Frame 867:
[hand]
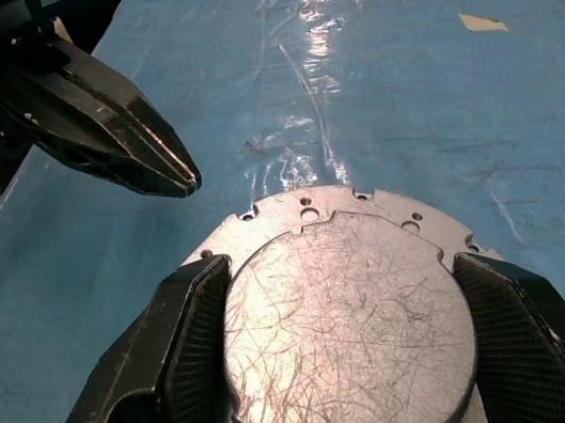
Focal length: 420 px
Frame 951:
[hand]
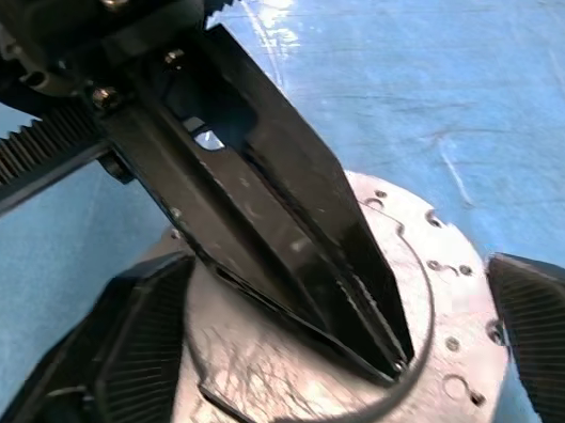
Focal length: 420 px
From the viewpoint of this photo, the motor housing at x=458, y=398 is 3.3 in away.
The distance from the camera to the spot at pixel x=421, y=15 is 10.0 in.
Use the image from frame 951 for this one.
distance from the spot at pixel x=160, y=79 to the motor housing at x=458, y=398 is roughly 3.5 in
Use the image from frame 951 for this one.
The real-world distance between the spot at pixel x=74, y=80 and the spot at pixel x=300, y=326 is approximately 2.5 in.
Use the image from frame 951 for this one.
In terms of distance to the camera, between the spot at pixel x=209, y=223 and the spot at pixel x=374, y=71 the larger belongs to the spot at pixel x=374, y=71.
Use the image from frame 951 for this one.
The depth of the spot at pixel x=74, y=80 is 3.2 in.
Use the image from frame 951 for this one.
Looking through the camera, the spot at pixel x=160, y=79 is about 3.4 in away.
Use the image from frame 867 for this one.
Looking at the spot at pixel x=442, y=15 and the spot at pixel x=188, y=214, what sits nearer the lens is the spot at pixel x=188, y=214.
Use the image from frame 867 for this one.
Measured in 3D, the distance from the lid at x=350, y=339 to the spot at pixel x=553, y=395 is 1.4 in.
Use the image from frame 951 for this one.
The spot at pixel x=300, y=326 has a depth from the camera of 3.1 in.
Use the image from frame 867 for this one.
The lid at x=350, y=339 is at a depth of 3.2 in.
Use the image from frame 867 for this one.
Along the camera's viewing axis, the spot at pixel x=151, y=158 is 4.8 in out.
